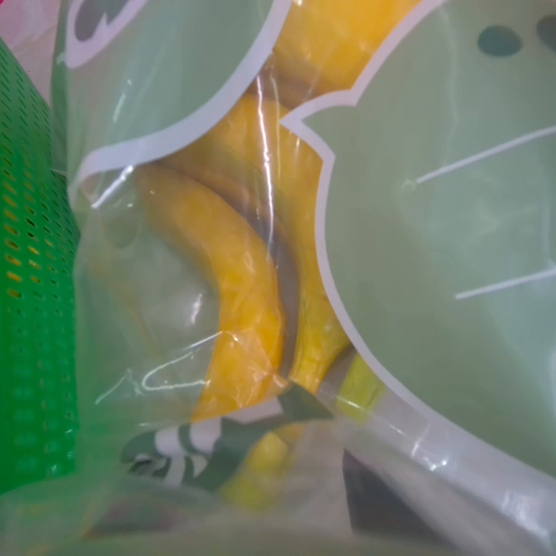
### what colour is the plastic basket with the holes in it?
it's bright green.

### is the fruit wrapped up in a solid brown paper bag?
no, it's in a clear plastic bag with a printed design on it.

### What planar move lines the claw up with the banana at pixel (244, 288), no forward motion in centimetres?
left by 0.8; up by 3.0

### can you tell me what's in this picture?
it's a close-up of yellow bananas in a clear plastic bag printed with green shapes outlined in white, with part of a green perforated basket on the left.

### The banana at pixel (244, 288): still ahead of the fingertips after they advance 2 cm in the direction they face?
yep

